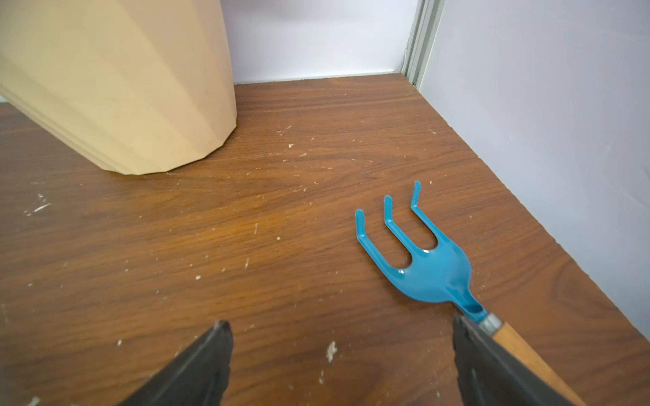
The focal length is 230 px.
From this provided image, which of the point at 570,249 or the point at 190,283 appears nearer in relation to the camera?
the point at 190,283

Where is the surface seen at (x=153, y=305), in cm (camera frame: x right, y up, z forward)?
(-12.8, -6.8, 16.6)

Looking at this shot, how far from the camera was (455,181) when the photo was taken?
0.862 ft

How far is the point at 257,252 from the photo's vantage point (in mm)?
195

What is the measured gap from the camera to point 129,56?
0.154 meters

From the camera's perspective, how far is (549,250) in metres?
0.213

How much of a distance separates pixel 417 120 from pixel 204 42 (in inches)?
11.06

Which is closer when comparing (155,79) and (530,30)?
(155,79)

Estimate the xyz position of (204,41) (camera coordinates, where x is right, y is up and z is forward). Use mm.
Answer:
(-102, 124, 186)

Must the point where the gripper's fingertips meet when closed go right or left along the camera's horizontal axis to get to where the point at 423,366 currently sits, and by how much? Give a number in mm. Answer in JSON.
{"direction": "right", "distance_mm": 60}

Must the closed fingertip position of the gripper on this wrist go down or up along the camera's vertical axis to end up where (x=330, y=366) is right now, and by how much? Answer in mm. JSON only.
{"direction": "down", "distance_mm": 47}

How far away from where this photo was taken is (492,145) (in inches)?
13.18

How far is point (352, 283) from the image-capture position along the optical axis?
7.14 inches

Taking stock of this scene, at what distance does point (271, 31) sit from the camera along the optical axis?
1.175ft

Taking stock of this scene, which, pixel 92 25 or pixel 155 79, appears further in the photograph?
pixel 155 79

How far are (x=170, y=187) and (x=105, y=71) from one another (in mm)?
105

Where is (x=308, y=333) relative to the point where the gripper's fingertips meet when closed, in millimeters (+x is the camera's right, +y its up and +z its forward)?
(-15, -33, 63)

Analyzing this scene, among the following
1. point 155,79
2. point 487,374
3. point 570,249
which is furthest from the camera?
point 570,249

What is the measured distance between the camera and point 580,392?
145 mm

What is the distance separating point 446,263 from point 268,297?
0.472 feet

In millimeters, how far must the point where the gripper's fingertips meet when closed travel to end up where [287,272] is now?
96

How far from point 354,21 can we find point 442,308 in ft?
1.375

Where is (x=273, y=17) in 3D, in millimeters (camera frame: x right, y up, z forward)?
(-86, 265, 347)

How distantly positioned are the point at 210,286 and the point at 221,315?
0.024 m

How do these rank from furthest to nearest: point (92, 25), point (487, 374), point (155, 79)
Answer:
1. point (155, 79)
2. point (92, 25)
3. point (487, 374)

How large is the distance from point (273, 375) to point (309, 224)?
0.360 feet

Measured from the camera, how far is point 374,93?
0.392 metres
